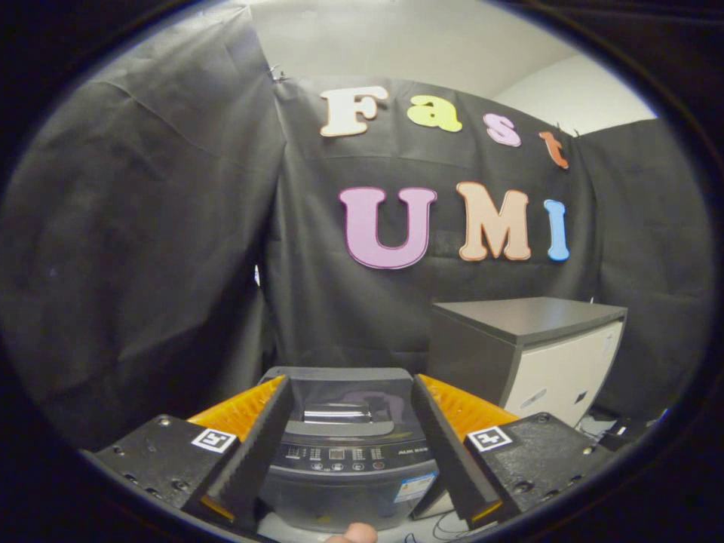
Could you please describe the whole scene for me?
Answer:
This is a wide, round fisheye view of a space hung with black cloth, with colourful letters fixed to the cloth at the back. A gripper with black and orange fingers reaches in from the bottom, towards a dark top-loading appliance with a control panel. A cabinet with a dark top and a pale front stands to the right.
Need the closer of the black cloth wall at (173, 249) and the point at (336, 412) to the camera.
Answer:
the black cloth wall
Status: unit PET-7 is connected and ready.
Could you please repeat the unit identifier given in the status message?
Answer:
The unit identifier is PET-7.
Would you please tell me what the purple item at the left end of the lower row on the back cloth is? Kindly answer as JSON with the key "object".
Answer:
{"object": "letter U"}
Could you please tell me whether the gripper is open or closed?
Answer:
The gripper is open.
